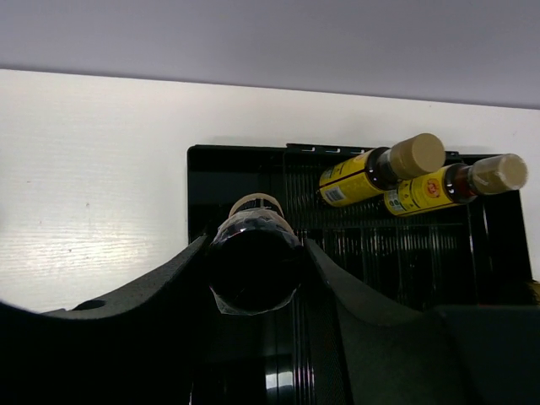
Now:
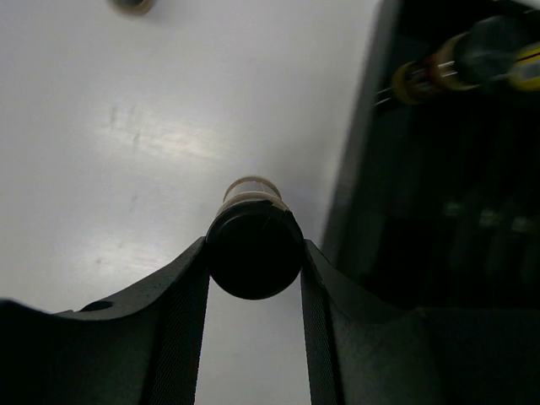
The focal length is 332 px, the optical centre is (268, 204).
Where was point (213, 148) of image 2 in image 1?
hidden
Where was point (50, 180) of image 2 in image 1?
out of view
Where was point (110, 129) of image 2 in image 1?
out of view
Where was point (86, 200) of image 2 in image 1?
out of view
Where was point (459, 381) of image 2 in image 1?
on the gripper
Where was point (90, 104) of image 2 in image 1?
out of view
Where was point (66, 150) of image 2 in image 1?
out of view
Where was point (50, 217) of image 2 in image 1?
out of view
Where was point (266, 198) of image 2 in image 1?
moved
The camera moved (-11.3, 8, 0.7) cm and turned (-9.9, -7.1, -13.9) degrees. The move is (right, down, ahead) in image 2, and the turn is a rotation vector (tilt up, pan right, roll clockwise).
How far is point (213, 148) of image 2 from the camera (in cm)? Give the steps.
Match in image 1: hidden, so can't triangulate
Estimated depth ~ 31.1 cm
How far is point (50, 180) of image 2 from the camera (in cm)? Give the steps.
Match in image 1: out of view, so can't triangulate
Estimated depth ~ 29.7 cm
